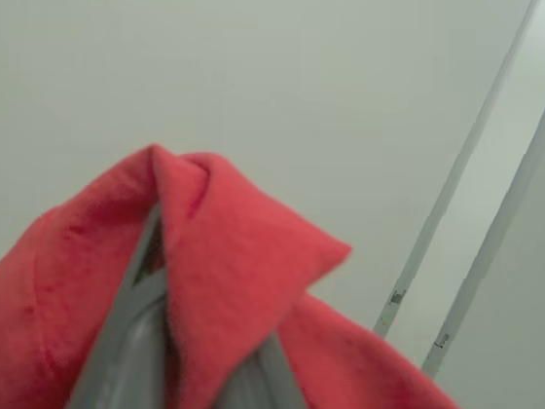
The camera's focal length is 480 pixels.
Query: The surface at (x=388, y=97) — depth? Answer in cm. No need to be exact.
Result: 89 cm
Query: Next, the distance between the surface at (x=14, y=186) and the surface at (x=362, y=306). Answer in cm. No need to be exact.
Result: 83 cm
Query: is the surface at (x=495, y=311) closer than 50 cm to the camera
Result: no
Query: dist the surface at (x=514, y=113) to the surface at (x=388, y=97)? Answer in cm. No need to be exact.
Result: 36 cm
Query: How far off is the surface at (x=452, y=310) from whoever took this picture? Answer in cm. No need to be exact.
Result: 112 cm
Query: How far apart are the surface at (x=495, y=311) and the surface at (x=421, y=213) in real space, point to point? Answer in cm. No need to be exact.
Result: 24 cm
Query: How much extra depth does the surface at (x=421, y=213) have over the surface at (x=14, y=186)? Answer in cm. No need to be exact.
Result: 64 cm
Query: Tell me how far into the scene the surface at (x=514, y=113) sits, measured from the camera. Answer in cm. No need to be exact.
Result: 109 cm
